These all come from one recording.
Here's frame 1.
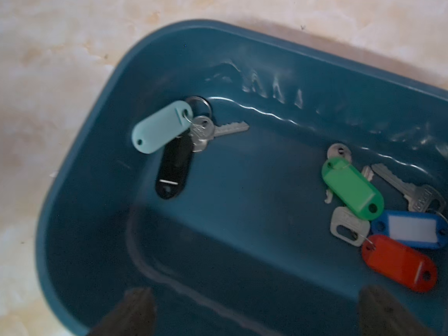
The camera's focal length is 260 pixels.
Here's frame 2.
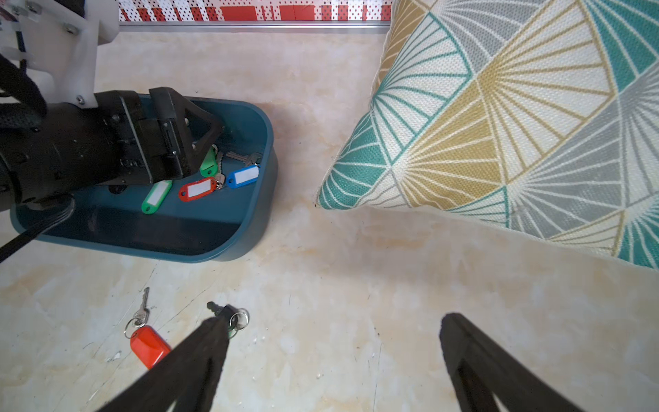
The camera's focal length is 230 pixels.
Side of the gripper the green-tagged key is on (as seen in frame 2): left
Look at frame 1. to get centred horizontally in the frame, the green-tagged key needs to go left.
